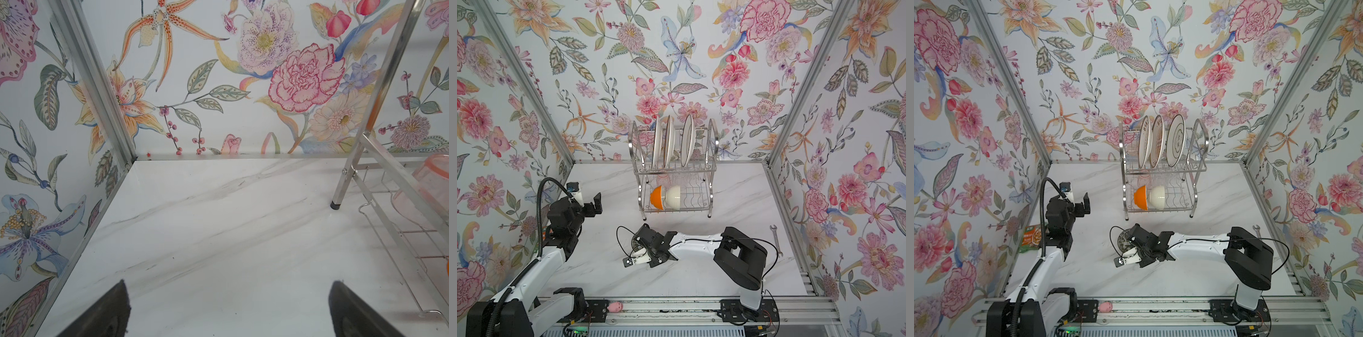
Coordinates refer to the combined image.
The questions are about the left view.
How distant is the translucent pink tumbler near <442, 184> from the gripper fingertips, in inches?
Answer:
around 12.8 inches
